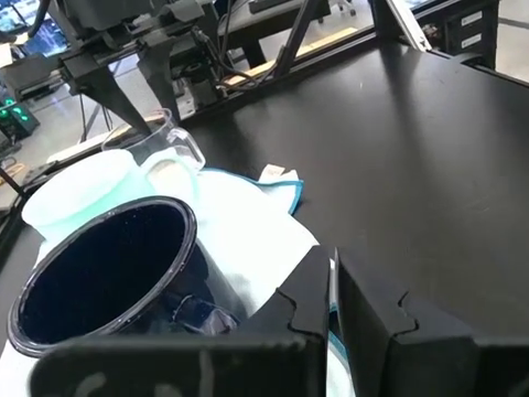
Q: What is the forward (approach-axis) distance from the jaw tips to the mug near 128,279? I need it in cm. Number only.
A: 10.8
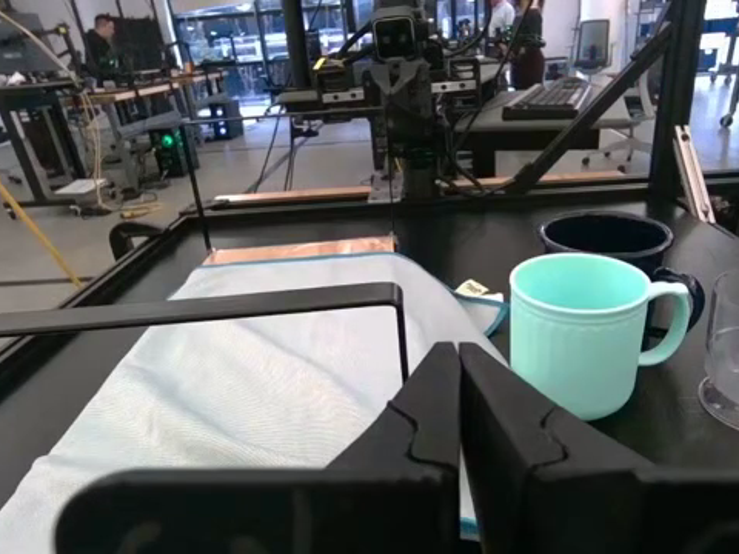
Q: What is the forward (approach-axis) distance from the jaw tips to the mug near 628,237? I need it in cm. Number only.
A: 30.8
